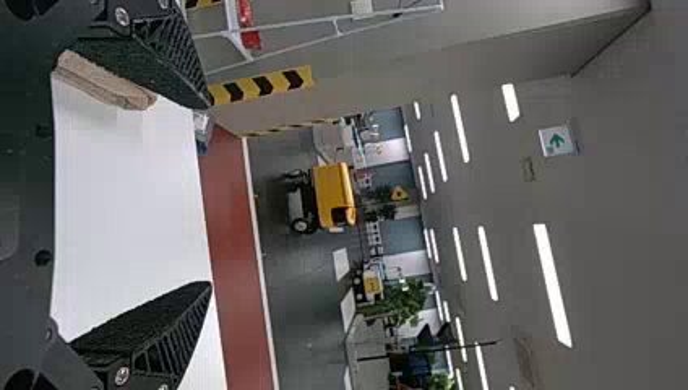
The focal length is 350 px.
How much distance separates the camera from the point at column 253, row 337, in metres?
Approx. 2.711 m.
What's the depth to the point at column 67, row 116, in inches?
Approx. 13.7 in.
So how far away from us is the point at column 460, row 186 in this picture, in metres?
Approx. 7.403 m.
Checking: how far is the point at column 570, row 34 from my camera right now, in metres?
Approx. 2.095 m.
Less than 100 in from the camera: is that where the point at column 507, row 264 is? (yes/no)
No.
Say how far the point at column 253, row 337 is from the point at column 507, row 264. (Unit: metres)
Approx. 3.925 m.
